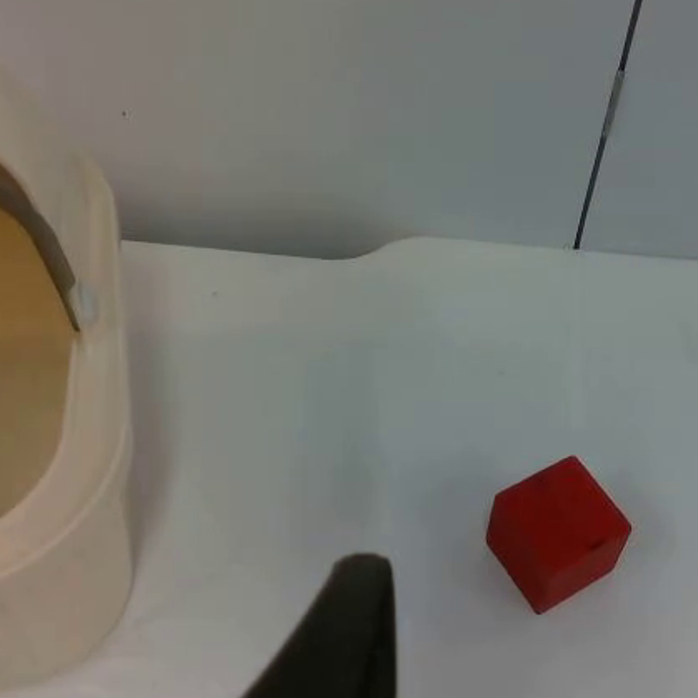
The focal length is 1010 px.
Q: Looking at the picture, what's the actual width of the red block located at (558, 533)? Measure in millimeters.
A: ~68 millimeters
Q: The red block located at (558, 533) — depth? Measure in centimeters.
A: ~49.8 centimeters
